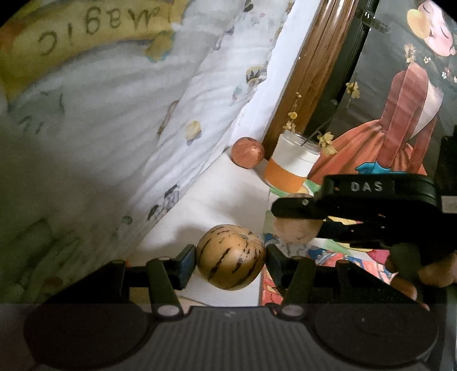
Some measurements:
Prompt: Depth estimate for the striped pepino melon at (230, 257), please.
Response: About 12.5 centimetres

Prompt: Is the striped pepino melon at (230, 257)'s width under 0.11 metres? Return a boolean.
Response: True

